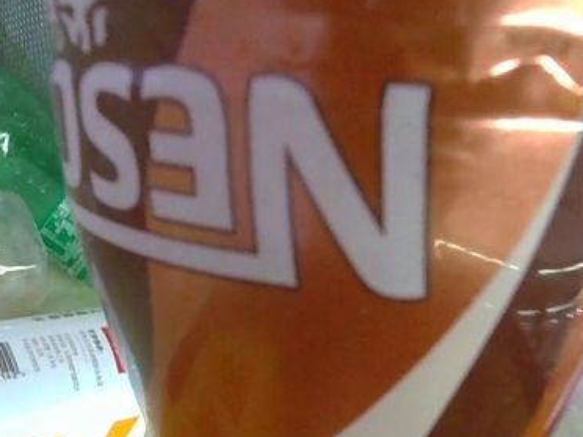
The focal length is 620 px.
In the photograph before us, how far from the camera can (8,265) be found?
0.251 meters

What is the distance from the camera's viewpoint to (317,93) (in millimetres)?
45

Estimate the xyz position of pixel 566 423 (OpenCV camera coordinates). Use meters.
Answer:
(0.258, 0.192, 0.552)

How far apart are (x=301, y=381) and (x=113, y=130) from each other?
1.02 inches

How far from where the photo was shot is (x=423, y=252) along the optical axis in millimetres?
47

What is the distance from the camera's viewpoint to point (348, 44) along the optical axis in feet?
0.143

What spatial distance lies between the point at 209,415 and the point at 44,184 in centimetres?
25.8

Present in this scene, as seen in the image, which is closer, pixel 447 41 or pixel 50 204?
pixel 447 41

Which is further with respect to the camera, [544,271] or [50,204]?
[50,204]

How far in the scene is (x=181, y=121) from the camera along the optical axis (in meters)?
0.048

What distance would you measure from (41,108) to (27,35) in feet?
0.130

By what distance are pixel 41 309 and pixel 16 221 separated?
51mm

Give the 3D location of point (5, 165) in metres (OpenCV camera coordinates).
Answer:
(-0.129, -0.024, 0.286)

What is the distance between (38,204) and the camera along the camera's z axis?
0.286 meters

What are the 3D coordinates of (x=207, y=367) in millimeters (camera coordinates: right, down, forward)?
(-7, 13, 54)

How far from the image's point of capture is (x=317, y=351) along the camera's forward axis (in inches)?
1.96

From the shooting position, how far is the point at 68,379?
0.224 meters

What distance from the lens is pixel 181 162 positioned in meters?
0.049

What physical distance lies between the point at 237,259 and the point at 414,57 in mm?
20
